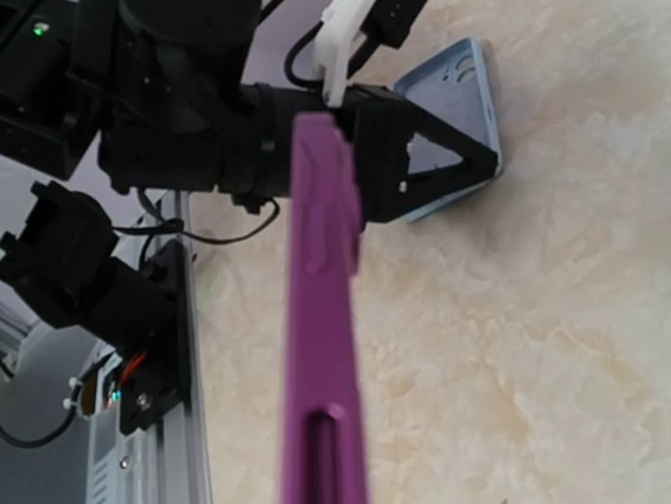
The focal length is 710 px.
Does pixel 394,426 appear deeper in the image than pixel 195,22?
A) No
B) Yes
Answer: B
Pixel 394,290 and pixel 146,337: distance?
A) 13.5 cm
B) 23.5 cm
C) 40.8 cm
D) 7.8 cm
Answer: B
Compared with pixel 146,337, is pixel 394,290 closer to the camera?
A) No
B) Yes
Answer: B
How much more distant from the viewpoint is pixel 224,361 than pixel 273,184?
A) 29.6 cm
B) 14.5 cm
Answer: B
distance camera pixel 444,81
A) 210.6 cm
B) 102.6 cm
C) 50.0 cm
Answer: C
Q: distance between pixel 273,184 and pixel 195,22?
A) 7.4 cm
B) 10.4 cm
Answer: B
